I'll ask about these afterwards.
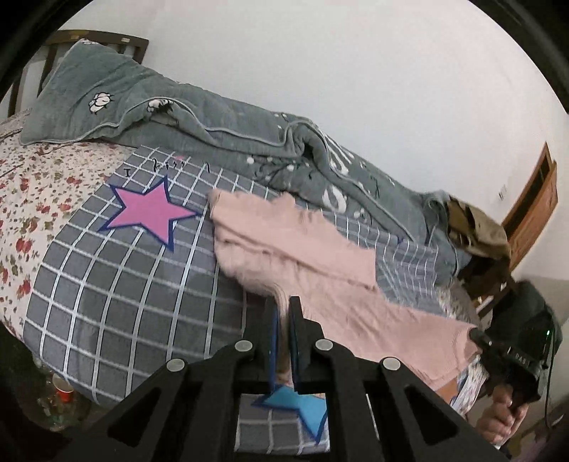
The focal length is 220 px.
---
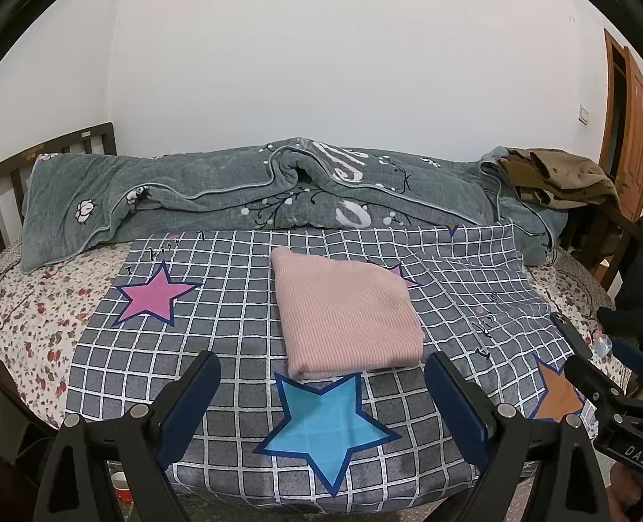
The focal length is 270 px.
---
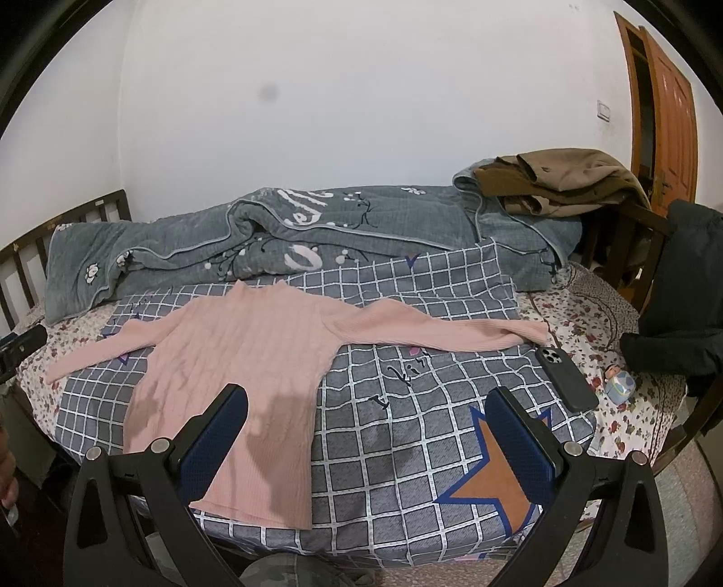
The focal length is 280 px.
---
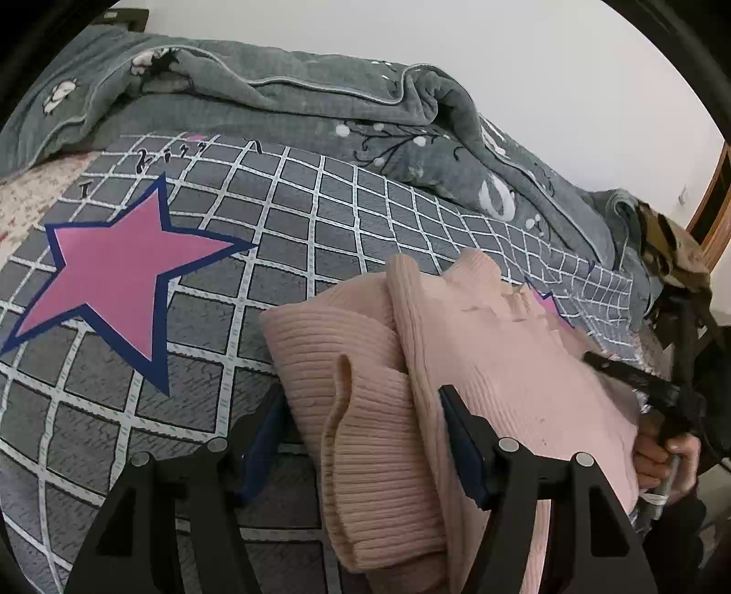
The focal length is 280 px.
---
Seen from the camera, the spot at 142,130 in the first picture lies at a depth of 16.3 in.
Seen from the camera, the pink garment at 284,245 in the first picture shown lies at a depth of 15.4 in.
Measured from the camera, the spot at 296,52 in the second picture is 30.9 in away.
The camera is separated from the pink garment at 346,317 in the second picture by 14.2 in.
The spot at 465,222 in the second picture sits 26.7 in from the camera.
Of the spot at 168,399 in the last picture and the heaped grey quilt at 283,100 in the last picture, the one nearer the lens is the spot at 168,399 in the last picture.
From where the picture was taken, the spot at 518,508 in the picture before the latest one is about 9.0 in away.
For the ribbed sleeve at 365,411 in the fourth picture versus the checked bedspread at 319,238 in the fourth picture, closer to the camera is the ribbed sleeve.
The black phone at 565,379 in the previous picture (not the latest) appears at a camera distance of 14.1 in.
